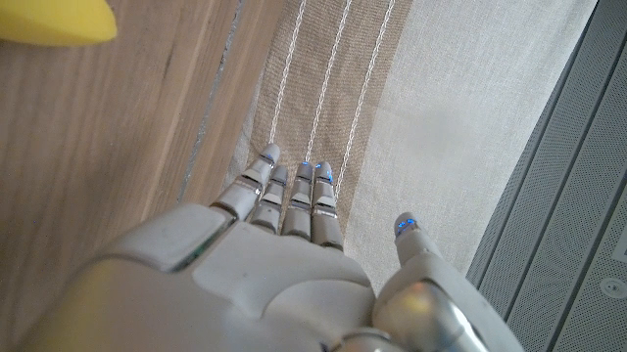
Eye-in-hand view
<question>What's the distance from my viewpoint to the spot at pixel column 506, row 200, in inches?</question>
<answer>48 inches</answer>
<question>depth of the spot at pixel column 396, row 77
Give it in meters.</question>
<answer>0.60 meters</answer>
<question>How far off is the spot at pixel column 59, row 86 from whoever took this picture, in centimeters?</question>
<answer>11 centimeters</answer>
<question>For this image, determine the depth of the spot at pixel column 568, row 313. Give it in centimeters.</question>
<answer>90 centimeters</answer>
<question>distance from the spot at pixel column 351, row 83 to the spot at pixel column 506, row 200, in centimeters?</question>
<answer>122 centimeters</answer>
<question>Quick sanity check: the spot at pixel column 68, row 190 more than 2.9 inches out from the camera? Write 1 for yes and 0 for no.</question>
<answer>1</answer>
